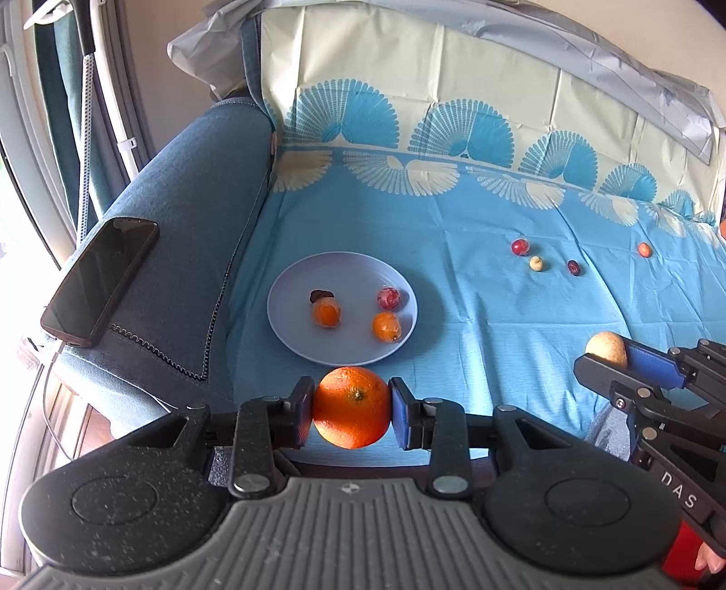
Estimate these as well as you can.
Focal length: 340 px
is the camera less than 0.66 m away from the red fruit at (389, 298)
yes
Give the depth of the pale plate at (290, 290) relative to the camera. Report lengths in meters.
about 0.469 m
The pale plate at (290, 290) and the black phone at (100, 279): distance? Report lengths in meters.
about 0.261 m
